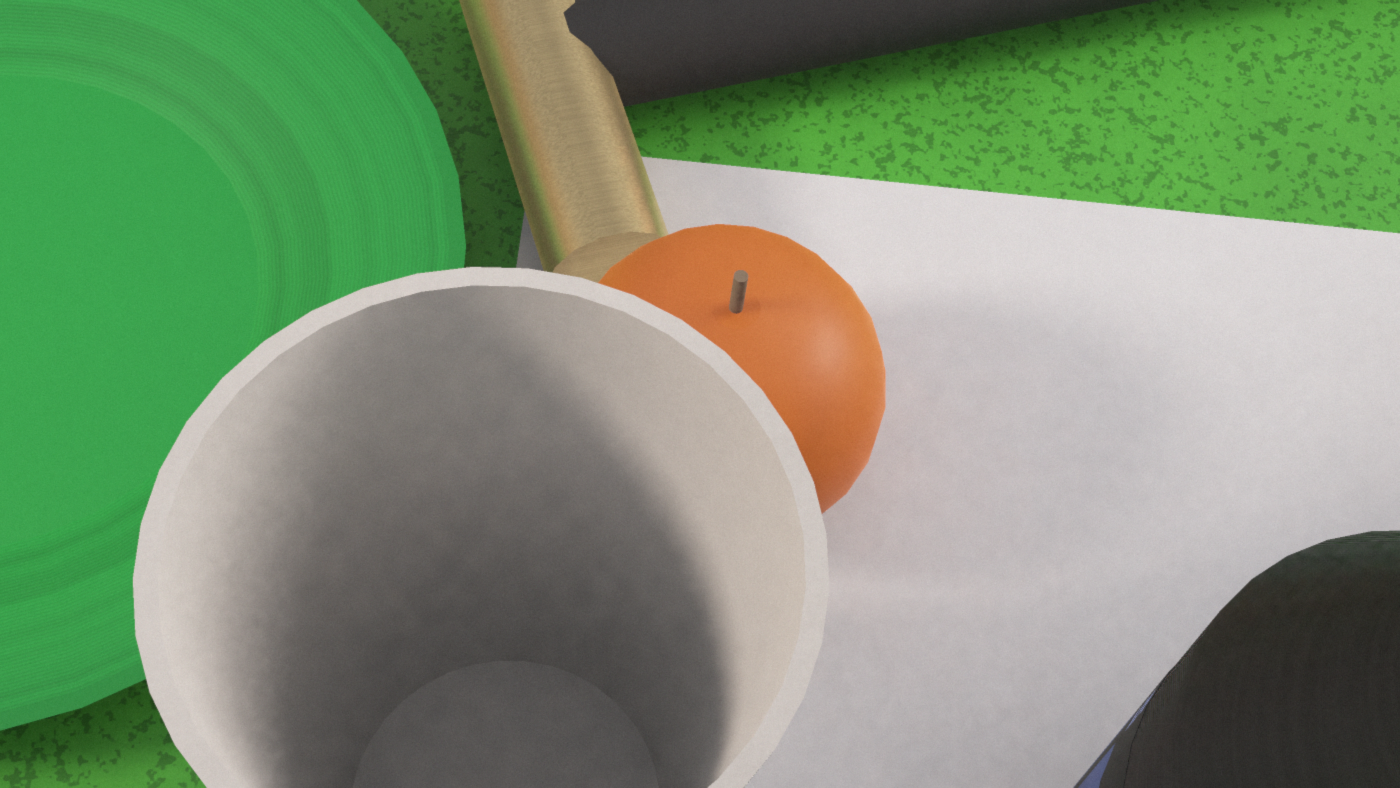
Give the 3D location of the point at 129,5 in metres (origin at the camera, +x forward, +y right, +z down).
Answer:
(0.402, -0.125, -0.085)

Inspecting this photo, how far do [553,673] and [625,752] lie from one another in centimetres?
2.0

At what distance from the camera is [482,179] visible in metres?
0.399

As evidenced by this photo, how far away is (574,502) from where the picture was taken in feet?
0.959

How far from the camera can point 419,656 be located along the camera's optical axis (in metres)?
0.327

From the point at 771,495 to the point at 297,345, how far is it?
0.218ft

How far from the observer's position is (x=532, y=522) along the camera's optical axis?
300 mm

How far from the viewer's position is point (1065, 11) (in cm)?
41.6

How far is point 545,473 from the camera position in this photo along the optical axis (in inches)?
11.32

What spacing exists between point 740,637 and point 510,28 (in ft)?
0.554

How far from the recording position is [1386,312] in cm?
39.6

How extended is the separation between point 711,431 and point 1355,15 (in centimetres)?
26.0

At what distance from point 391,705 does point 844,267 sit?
0.443 feet

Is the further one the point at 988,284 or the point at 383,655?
the point at 988,284

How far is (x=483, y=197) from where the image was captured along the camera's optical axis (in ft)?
1.302

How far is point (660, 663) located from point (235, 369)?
10.1 cm

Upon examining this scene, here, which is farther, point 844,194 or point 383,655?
point 844,194

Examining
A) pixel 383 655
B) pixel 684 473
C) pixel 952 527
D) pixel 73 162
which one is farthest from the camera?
pixel 73 162

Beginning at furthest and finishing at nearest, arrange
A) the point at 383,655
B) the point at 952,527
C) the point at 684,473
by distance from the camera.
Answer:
the point at 952,527, the point at 383,655, the point at 684,473

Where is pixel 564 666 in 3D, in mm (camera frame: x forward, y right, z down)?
(337, -25, 50)

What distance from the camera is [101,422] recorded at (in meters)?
0.360

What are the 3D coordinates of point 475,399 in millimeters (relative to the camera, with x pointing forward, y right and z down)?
(272, -33, 1)
